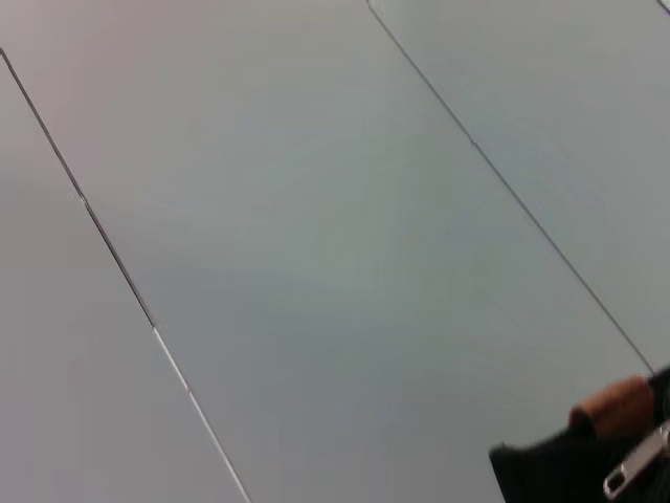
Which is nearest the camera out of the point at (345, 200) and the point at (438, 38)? the point at (345, 200)
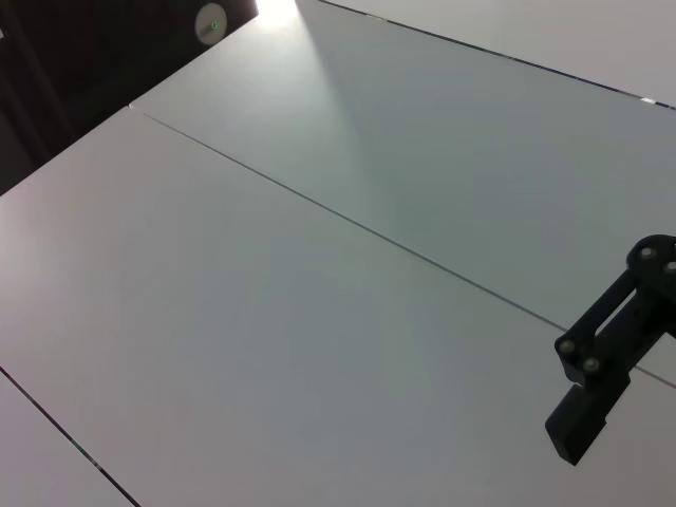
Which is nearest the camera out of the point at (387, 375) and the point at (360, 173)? the point at (387, 375)
